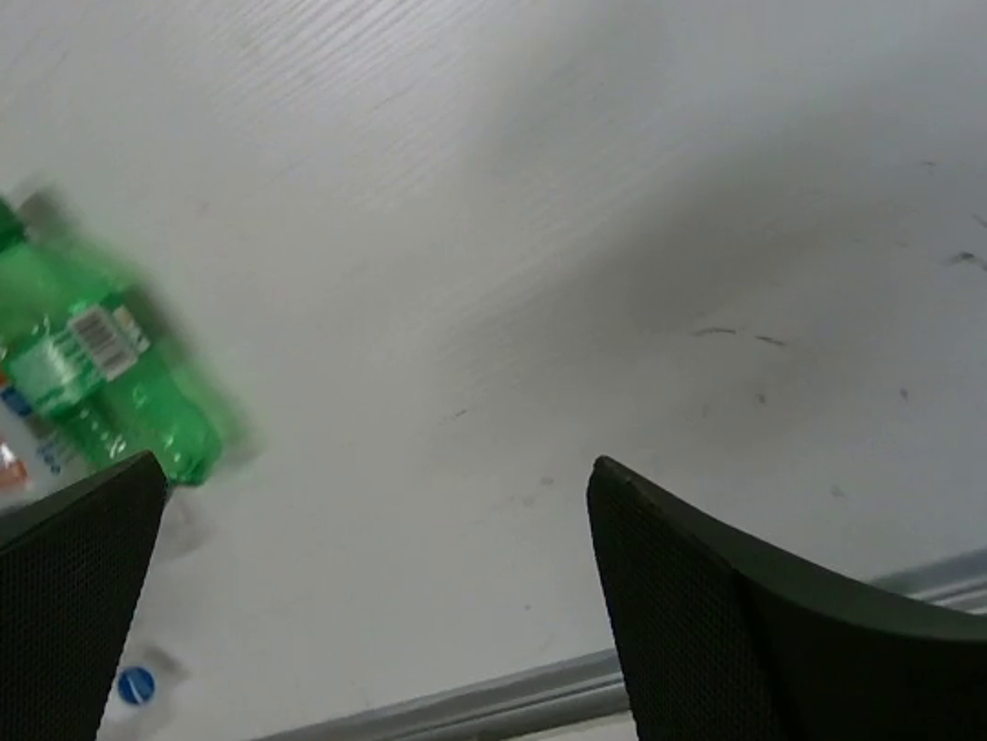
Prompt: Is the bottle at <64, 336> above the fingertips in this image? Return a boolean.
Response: True

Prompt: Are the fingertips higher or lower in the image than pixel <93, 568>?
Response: Higher

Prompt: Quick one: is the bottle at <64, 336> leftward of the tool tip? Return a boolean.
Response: True

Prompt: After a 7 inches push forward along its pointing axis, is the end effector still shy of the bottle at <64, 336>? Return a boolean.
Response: False

